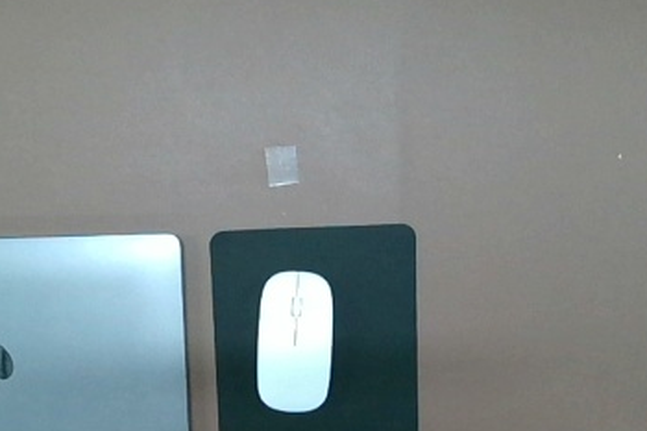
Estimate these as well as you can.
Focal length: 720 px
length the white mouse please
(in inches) 4.4
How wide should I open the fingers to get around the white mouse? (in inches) 2.3
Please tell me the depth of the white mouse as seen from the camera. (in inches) 22.8
